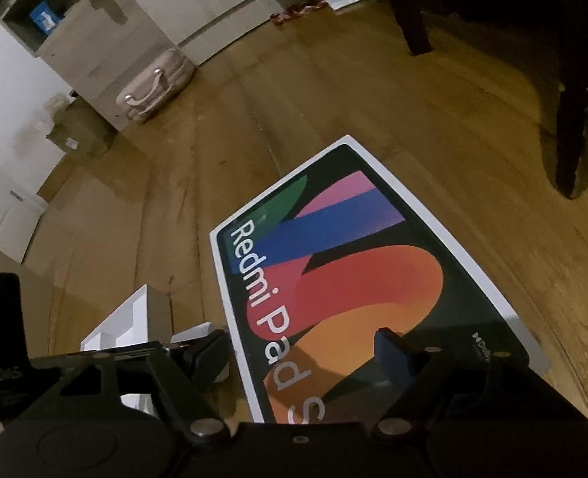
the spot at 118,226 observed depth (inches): 22
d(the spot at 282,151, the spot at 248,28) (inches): 36
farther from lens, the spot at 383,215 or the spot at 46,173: spot at 46,173
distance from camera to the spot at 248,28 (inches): 39
